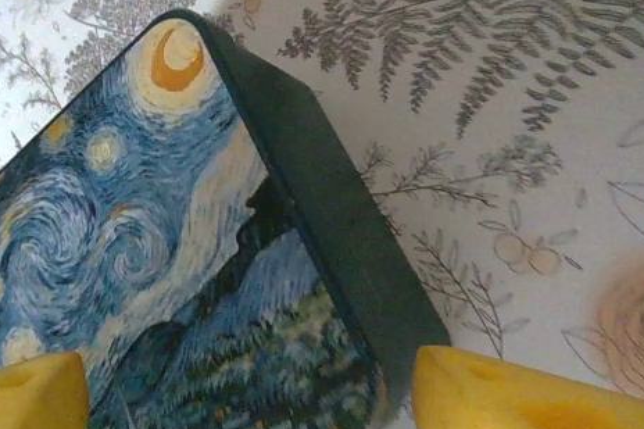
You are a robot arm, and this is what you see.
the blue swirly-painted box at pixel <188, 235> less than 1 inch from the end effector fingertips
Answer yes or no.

No

